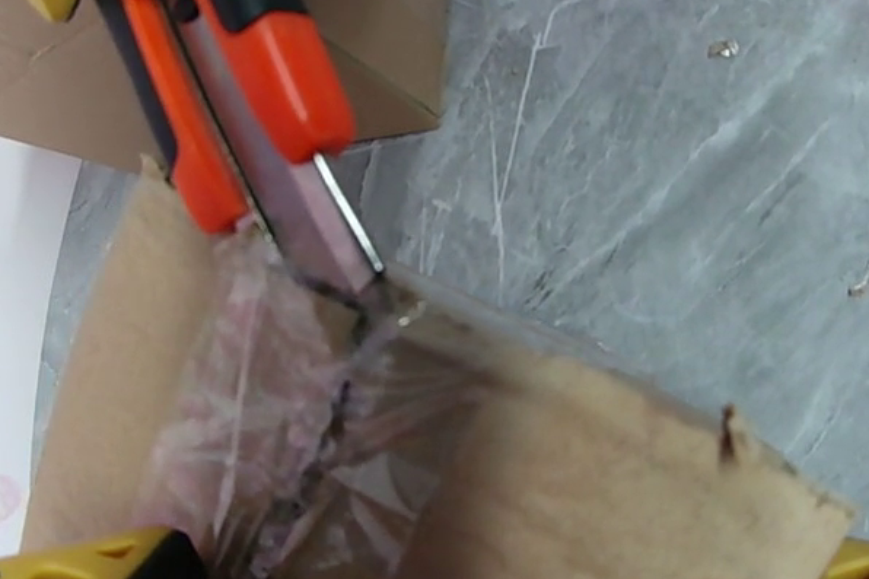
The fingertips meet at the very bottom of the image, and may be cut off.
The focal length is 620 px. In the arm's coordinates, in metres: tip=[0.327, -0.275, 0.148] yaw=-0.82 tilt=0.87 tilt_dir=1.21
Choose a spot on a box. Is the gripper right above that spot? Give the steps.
Box: pixel (581, 511)
Going straight down, the gripper lands at: (478, 567)
Error right in the image ≈ 0.023 m
Error up in the image ≈ 0.013 m
Image right, in the arm's axes = (cos(yaw), sin(yaw)) = (cos(-0.82), sin(-0.82)) = (0.682, -0.731)
Image up, in the arm's axes = (-sin(yaw), cos(yaw)) = (0.731, 0.682)
Move = error right * image right + error up * image up = 0.023 * (0.682, -0.731) + 0.013 * (0.731, 0.682) = (0.025, -0.008) m
New position = tip + move = (0.327, -0.275) + (0.025, -0.008) = (0.352, -0.283) m
Length of the move = sqrt(0.025^2 + (-0.008)^2) = 0.026 m
Lined up (within 0.02 m)? 0.026 >= 0.02, so no
